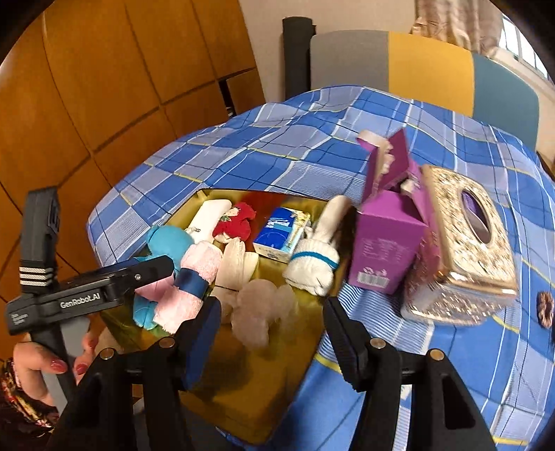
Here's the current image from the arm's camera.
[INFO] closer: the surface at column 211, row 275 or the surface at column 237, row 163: the surface at column 211, row 275
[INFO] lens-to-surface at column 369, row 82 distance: 72.1 cm
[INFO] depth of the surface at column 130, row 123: 70.0 cm
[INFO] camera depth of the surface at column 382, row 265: 19.2 cm
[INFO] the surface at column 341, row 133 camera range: 52.5 cm
